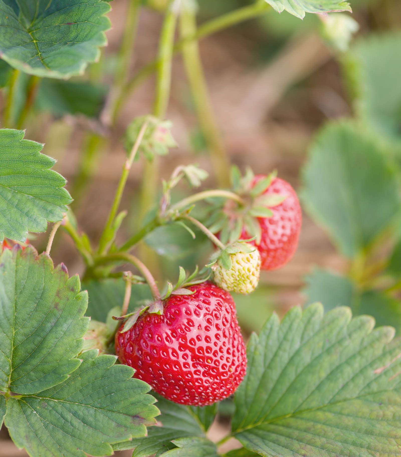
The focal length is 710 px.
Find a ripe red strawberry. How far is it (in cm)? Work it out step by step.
Pixel: (187, 348)
Opposite edges: (119, 359), (241, 337)
Size in pixels = √((241 - 119)² + (359 - 337)²) = 124 px
True size ≈ 3.1 cm
Distance = focal length · true size / size in pixels = 710 · 3.1 / 124 = 17.8 cm
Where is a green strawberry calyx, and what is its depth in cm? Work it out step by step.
Pixel: (245, 213)
Opposite edges: (219, 237), (276, 171)
Size in pixels = √((276 - 219)² + (237 - 171)²) = 87 px
True size ≈ 2.5 cm
Distance = focal length · true size / size in pixels = 710 · 2.5 / 87 = 20.4 cm
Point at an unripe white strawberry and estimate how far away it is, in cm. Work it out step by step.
Pixel: (237, 268)
Opposite edges: (226, 290), (250, 244)
Size in pixels = √((250 - 226)² + (290 - 244)²) = 52 px
True size ≈ 1.3 cm
Distance = focal length · true size / size in pixels = 710 · 1.3 / 52 = 17.8 cm
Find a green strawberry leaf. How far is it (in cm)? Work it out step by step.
Pixel: (70, 97)
Opposite edges: (36, 96), (105, 99)
Size in pixels = √((105 - 36)² + (99 - 96)²) = 69 px
True size ≈ 2.6 cm
Distance = focal length · true size / size in pixels = 710 · 2.6 / 69 = 26.8 cm
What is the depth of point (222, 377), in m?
0.178
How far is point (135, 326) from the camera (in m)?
0.179
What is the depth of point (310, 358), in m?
0.194
